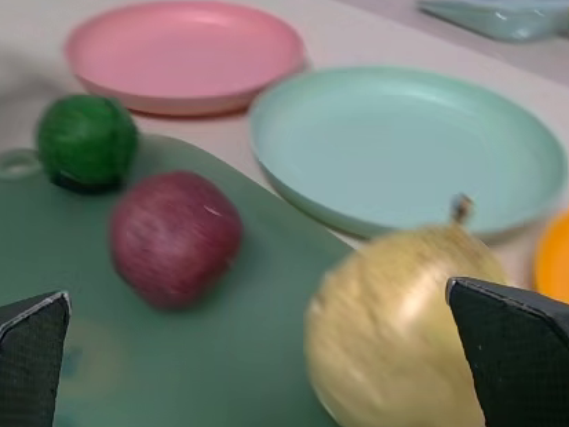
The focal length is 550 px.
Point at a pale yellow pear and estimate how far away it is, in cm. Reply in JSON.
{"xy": [387, 368], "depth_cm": 16.9}
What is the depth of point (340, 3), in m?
0.58
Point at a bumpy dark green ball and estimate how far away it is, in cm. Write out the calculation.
Location: (87, 134)
Opposite edges: (37, 142), (137, 142)
Span in the image = 137 - 37 = 100 px
Actual span: about 5.4 cm
Depth = focal length * actual span / span in the image = 550 * 5.4 / 100 = 29.7 cm
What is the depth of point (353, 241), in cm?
29.8
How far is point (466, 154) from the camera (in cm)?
35.3
